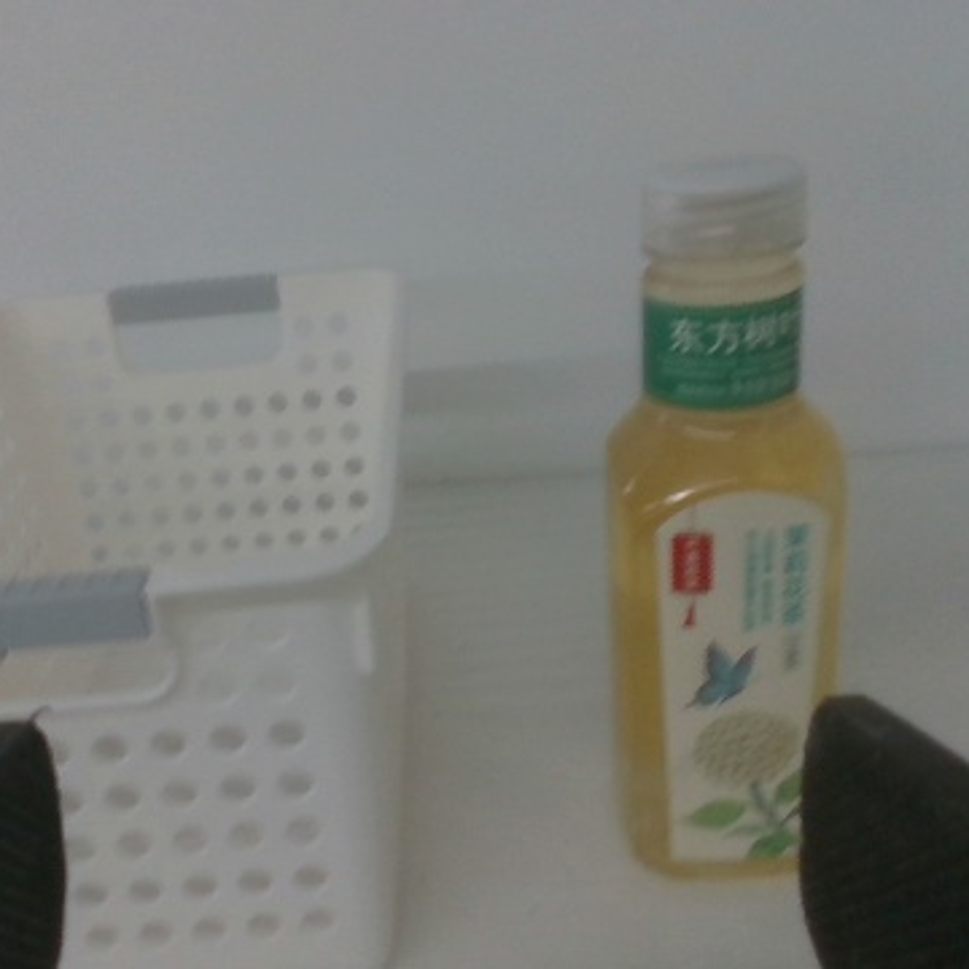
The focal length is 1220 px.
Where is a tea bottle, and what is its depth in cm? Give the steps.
Pixel: (725, 539)
Edges: (609, 518), (843, 518)
Apparent span = 843 - 609 = 234 px
True span ~ 5.9 cm
Distance from the camera = focal length * true span / apparent span = 1220 * 5.9 / 234 = 30.8 cm
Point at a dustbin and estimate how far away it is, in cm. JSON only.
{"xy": [71, 633], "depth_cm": 27.2}
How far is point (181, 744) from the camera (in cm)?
30.2
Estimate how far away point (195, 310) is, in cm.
50.5
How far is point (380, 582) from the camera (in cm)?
28.4
